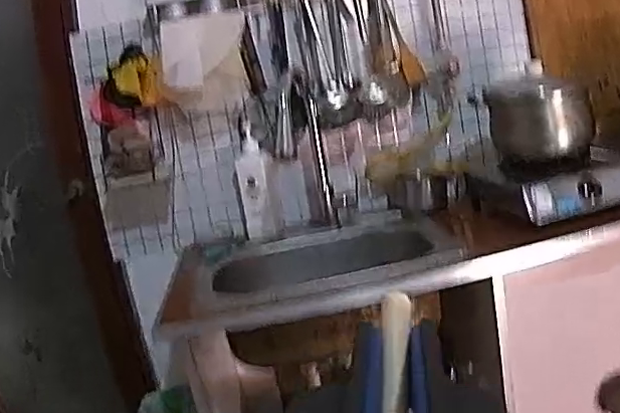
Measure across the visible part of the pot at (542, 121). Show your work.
Actual size: about 23.1 cm
Edge pixels: (489, 124), (590, 106)
Size in the image = sqrt((590 - 489)^2 + (124 - 106)^2) = 103 px
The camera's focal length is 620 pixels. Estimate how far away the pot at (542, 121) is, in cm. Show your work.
Depth = focal length * actual size / size in the image = 620 * 23.1 / 103 = 139.0 cm
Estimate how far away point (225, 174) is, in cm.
154.8
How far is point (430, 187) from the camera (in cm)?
153.6
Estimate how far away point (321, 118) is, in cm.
148.0
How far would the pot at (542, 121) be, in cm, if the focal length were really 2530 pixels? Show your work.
Depth = focal length * actual size / size in the image = 2530 * 23.1 / 103 = 567.4 cm
